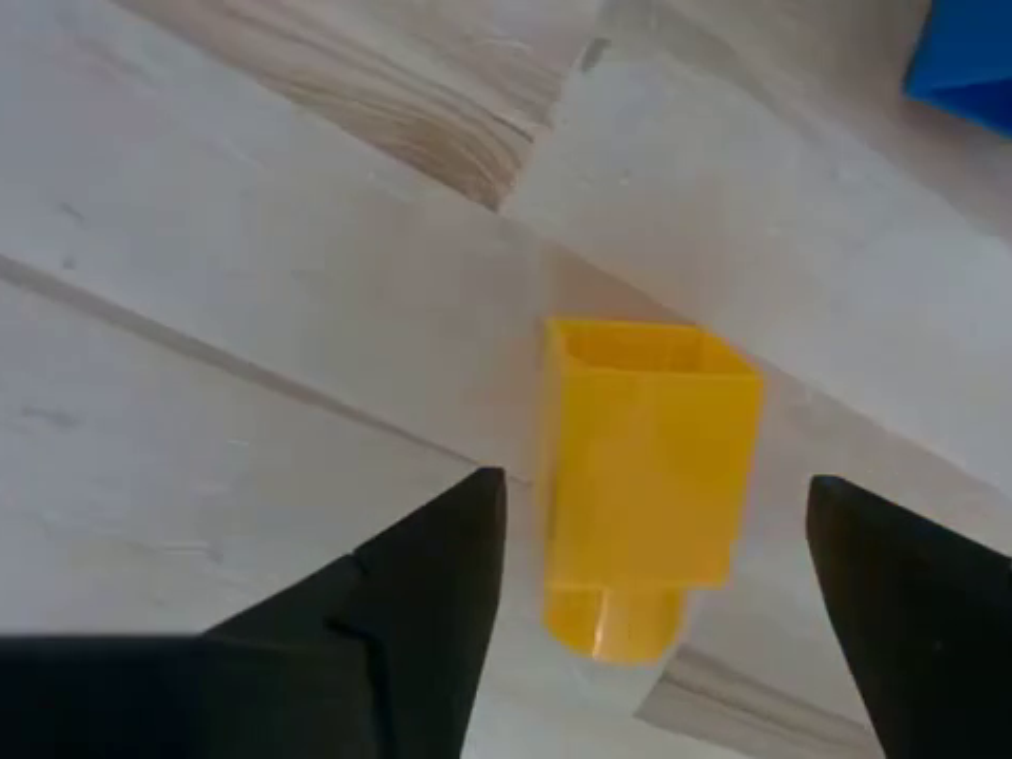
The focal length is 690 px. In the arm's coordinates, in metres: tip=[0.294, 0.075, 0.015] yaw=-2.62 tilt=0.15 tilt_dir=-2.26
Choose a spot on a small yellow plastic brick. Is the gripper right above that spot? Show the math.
Small yellow plastic brick: at (652, 393)
Going straight down, the gripper lands at: (661, 498)
Error right in the image ≈ -0.003 m
Error up in the image ≈ 0.018 m
Image right, in the arm's axes = (cos(yaw), sin(yaw)) = (cos(-2.62), sin(-2.62)) = (-0.867, -0.498)
Image up, in the arm's axes = (-sin(yaw), cos(yaw)) = (0.498, -0.867)
Move = error right * image right + error up * image up = -0.003 * (-0.867, -0.498) + 0.018 * (0.498, -0.867) = (0.012, -0.014) m
New position = tip + move = (0.294, 0.075) + (0.012, -0.014) = (0.306, 0.061) m
Length of the move = sqrt(0.012^2 + (-0.014)^2) = 0.018 m
Lined up (within 0.02 m)? 0.018 < 0.02, so yes
